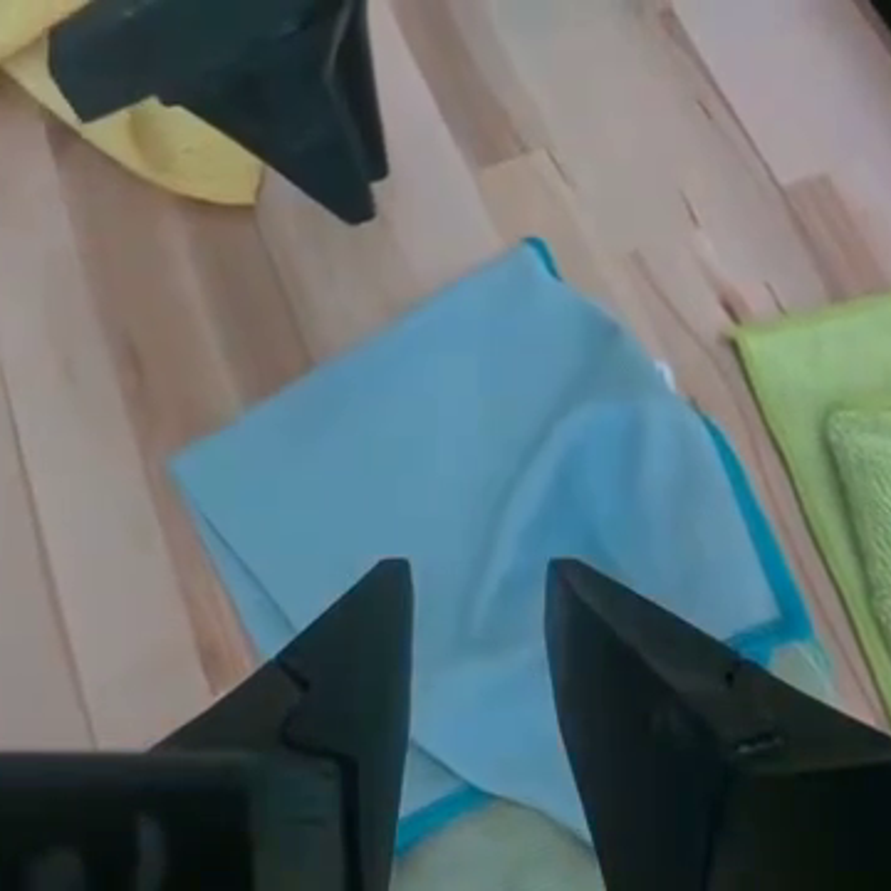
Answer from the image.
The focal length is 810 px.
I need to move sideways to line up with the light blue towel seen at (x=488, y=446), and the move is 2.4cm right.
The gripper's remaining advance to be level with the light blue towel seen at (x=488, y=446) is 20.5cm.
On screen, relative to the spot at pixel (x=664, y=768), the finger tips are higher.
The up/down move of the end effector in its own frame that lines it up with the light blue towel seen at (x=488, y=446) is 5.5cm down.
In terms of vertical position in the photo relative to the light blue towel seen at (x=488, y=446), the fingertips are further down.
